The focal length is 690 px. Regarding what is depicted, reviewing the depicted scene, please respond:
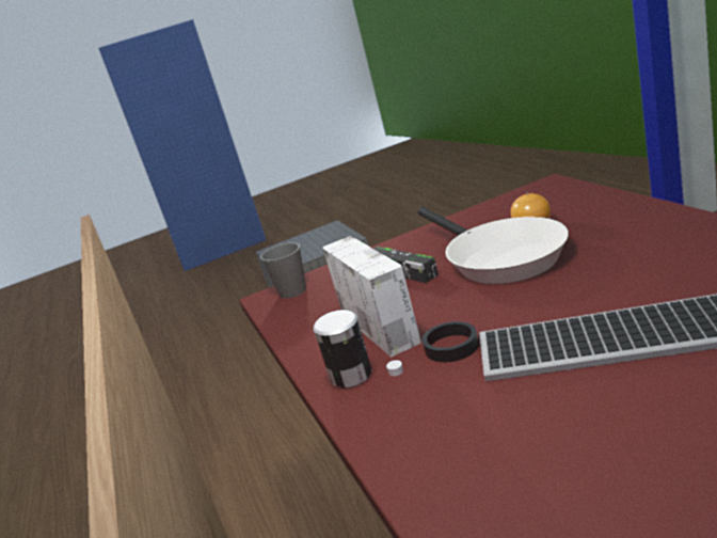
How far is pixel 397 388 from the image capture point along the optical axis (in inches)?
43.39

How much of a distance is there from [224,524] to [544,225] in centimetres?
144.7

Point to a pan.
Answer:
[503,248]

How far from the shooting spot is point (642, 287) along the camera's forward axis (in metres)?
1.196

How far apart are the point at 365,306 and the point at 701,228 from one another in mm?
663

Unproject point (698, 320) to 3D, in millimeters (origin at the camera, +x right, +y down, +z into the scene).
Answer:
(498, 76, 1038)

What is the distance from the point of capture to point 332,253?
1.283 meters

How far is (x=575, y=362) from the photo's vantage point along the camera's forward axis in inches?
40.42

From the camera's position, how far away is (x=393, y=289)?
3.798 ft

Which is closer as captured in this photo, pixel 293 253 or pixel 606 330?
pixel 606 330

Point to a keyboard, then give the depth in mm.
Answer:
[637,333], 1049 mm

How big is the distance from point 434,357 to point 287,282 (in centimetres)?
47.8

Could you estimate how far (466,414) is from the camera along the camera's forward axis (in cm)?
99.7

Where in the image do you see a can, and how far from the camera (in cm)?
(343, 349), 110.4 cm

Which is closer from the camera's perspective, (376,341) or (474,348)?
(474,348)

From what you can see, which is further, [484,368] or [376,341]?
[376,341]

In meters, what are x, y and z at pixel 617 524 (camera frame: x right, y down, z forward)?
(0.279, 0.277, 0.759)

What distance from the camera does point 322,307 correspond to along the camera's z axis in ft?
4.731

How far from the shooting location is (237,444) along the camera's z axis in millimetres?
2601

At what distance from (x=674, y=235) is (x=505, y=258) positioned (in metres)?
0.316
